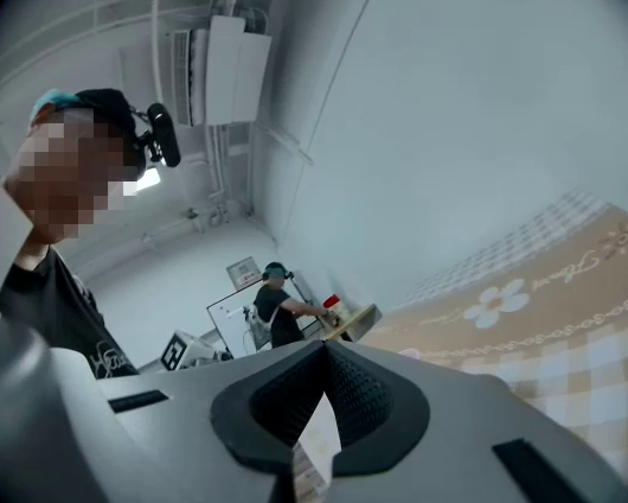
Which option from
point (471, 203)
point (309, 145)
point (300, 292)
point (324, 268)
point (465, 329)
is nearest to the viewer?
point (465, 329)

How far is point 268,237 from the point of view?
3.290 metres

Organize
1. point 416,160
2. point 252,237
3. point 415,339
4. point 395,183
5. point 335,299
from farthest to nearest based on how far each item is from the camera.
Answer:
point 252,237, point 335,299, point 395,183, point 416,160, point 415,339

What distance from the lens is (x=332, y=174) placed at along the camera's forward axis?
4.646 ft

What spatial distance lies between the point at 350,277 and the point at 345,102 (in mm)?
1533

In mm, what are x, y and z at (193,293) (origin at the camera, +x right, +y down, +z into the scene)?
(-1856, 641, 2431)

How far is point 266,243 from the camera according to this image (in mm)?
3221

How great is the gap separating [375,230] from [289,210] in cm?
130.2

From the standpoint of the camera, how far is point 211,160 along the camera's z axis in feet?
6.546

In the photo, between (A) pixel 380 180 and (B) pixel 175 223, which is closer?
(A) pixel 380 180

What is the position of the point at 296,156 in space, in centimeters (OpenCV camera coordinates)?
(-17.7, -95.2, 165.3)

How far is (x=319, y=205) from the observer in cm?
174.2

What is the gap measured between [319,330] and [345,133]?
239.5 centimetres

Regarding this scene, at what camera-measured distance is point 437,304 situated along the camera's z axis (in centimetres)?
56.2

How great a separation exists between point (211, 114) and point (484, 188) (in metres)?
2.147

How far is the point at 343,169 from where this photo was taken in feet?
4.247

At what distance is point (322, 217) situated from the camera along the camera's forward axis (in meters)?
1.775

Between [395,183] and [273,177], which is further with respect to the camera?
[273,177]

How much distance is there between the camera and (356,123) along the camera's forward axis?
1.017m

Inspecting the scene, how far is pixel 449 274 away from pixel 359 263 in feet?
3.001

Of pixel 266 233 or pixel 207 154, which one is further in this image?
pixel 266 233

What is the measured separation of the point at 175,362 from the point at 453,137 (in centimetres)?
118.7

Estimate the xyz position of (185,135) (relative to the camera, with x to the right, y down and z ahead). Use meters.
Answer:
(-1.555, -1.382, 1.664)
